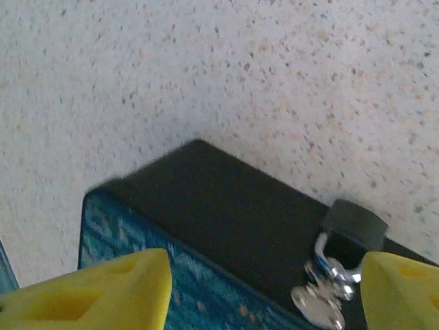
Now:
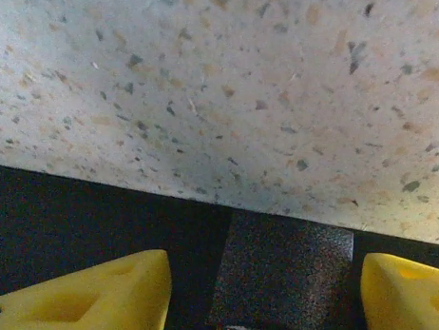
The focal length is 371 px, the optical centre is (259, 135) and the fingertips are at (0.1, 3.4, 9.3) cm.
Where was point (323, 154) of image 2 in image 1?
[385, 180]
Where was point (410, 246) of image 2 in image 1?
[409, 252]
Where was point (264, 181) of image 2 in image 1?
[351, 189]
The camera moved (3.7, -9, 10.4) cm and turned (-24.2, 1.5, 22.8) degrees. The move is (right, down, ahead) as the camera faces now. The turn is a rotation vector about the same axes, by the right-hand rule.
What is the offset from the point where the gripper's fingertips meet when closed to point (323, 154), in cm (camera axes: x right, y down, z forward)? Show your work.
Match in image 1: (385, 180)
Lens distortion: small
With the camera's turn undone = (385, 180) rotated by (24.2, -1.5, -22.8) degrees = (358, -31)
Parallax in y = -31 - 154 = -185 px
Pixels from centre = -31 - 135 = -166 px
Depth = (focal length · move down - pixels from centre · move ahead) / parallax = (371 · (-9) - (-166) · 10.4) / (-185) = (-3339 - (-1726.4)) / (-185) = -1612.6 / (-185) = 8.7 cm
Right of the camera = (x - centre x) · depth / focal length = (323 - 259) · 8.7 / 371 = 1.5 cm
Down from the camera = (y - centre y) · depth / focal length = (154 - 135) · 8.7 / 371 = 0.4 cm
Offset = (right, down, depth) - fingertips = (1.5, 0.4, 8.7) - (0.1, 3.4, 9.3) = (1.4, -3.0, -0.6) cm
If I closed now, would that point be between the fingertips? no
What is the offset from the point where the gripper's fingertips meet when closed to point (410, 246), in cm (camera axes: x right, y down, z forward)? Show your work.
Match in image 1: (409, 252)
Lens distortion: small
With the camera's turn undone = (409, 252) rotated by (24.2, -1.5, -22.8) degrees = (399, 31)
Parallax in y = 31 - 246 = -215 px
Pixels from centre = 31 - 135 = -104 px
Depth = (focal length · move down - pixels from centre · move ahead) / parallax = (371 · (-9) - (-104) · 10.4) / (-215) = (-3339 - (-1081.6)) / (-215) = -2257.4 / (-215) = 10.5 cm
Right of the camera = (x - centre x) · depth / focal length = (410 - 259) · 10.5 / 371 = 4.3 cm
Down from the camera = (y - centre y) · depth / focal length = (246 - 135) · 10.5 / 371 = 3.1 cm
Offset = (right, down, depth) - fingertips = (4.3, 3.1, 10.5) - (0.1, 3.4, 9.3) = (4.2, -0.3, 1.2) cm
If I closed now, would that point be between the fingertips? maybe
